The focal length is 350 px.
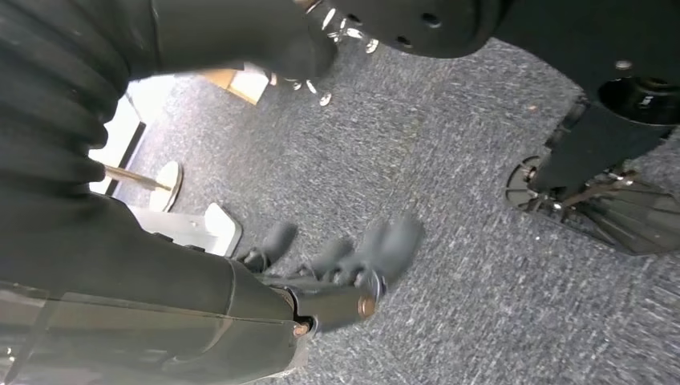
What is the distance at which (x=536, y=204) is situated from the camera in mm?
557
